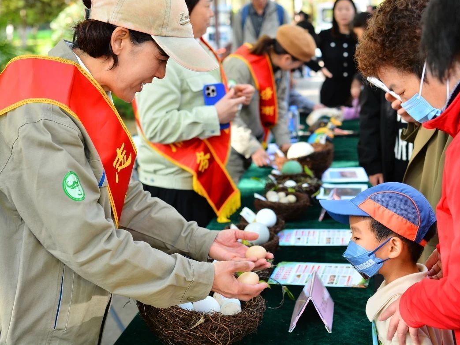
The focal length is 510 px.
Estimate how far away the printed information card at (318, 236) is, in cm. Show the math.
Opposite edges: (278, 237), (350, 237)
Real size: about 38.0 cm
Size in the image = 350 - 278 = 72 px
Distance = focal length * real size / size in the image = 510 * 38.0 / 72 = 269.2 cm
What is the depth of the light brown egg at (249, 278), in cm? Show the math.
Opposite edges: (237, 276), (259, 279)
Real size: about 8.3 cm
Size in the image = sqrt((259 - 237)^2 + (279 - 276)^2) = 22 px
Distance = focal length * real size / size in the image = 510 * 8.3 / 22 = 192.4 cm
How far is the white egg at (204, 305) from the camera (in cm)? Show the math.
Opposite edges: (192, 307), (219, 304)
Real size: about 9.5 cm
Size in the image = sqrt((219 - 192)^2 + (307 - 304)^2) = 27 px
Distance = focal length * real size / size in the image = 510 * 9.5 / 27 = 179.4 cm
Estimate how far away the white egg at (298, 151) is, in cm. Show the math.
Opposite edges: (286, 154), (314, 148)
Real size: about 21.9 cm
Size in the image = sqrt((314 - 286)^2 + (154 - 148)^2) = 29 px
Distance = focal length * real size / size in the image = 510 * 21.9 / 29 = 385.1 cm
